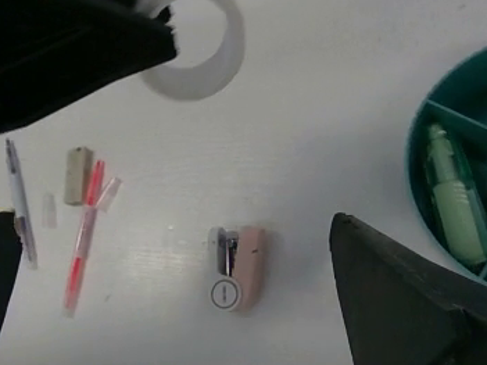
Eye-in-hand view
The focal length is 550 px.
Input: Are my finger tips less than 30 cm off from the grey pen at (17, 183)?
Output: No
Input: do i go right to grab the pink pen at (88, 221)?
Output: No
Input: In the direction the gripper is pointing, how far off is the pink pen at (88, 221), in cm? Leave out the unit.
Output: 19.7
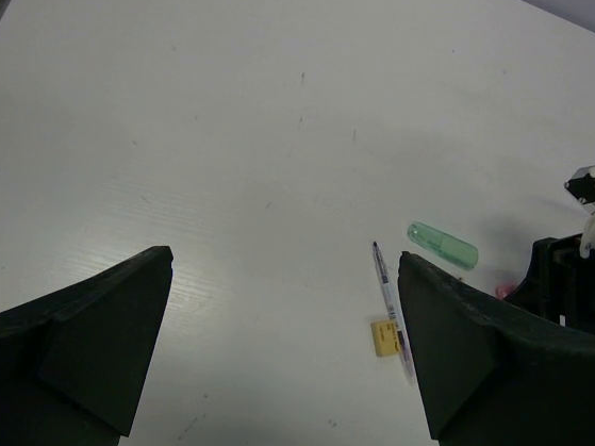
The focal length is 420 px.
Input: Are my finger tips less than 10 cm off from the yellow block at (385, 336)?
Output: No
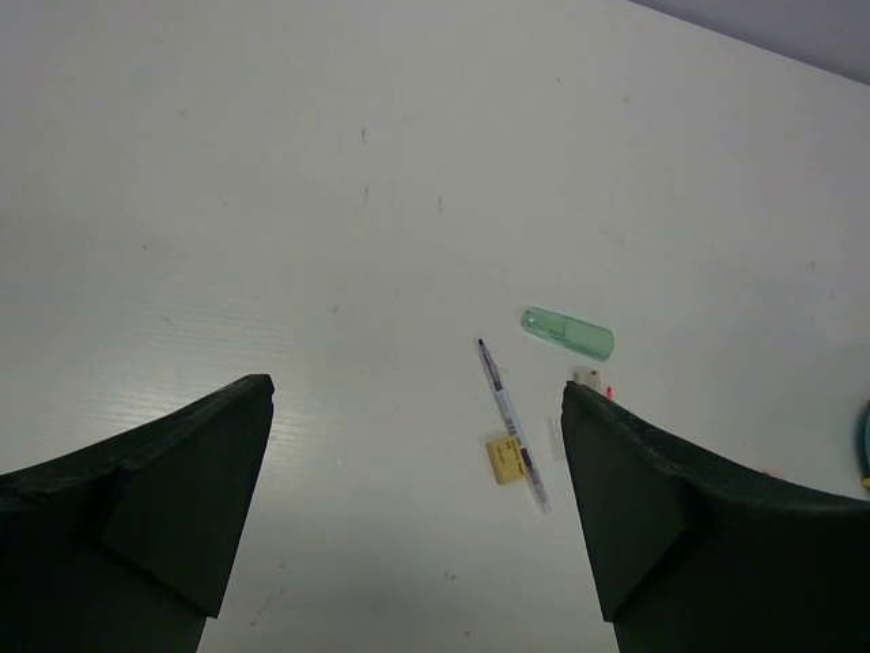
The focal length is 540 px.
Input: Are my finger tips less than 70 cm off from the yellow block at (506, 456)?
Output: Yes
